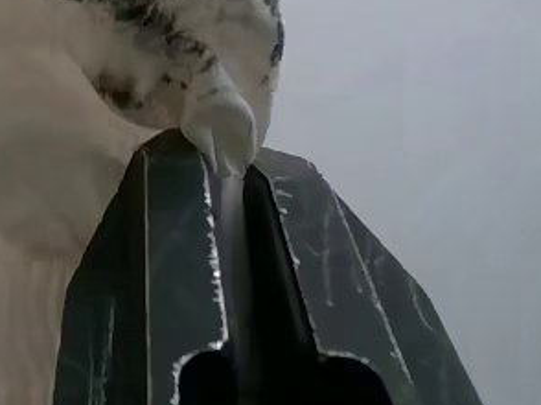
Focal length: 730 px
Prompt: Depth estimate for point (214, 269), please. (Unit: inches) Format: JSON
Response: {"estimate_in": 2.6}

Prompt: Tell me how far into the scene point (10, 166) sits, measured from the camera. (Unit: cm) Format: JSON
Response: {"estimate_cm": 10.2}

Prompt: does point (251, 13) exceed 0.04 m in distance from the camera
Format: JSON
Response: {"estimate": true}

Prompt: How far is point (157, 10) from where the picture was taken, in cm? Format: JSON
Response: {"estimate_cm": 7.2}

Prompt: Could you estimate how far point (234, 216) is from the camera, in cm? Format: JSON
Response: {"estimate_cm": 7.7}

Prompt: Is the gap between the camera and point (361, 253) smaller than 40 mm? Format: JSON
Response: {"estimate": false}

